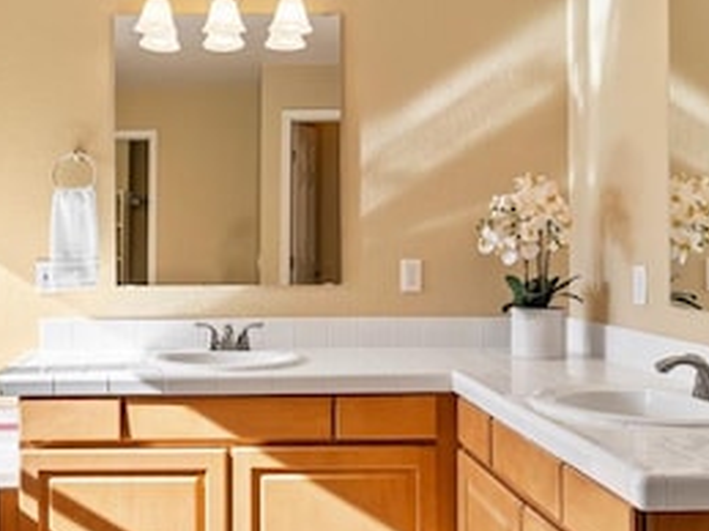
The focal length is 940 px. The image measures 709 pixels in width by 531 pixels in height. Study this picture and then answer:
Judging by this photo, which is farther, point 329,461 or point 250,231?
point 250,231

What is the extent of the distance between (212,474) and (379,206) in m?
1.13

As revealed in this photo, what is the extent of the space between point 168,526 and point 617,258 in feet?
5.15

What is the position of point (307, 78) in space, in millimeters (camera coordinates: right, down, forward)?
(-168, -645, 3241)

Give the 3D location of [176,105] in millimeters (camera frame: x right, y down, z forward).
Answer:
(-609, -545, 3150)

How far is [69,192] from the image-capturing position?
3.08 metres

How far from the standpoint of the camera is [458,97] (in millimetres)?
3320

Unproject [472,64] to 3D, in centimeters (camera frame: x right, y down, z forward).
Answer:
(39, -69, 333)

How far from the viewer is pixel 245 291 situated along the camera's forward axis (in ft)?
10.6

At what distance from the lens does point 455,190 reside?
3332mm

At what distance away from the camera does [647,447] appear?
177 cm

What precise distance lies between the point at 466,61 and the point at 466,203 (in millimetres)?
490

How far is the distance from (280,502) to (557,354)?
987 mm

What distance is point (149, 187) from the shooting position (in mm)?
3147

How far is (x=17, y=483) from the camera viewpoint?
2.64 m

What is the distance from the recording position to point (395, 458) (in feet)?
9.00

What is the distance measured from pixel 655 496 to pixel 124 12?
2353 mm

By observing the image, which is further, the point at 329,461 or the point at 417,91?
the point at 417,91

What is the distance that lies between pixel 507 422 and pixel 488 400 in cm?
15

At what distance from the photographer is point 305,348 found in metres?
3.24
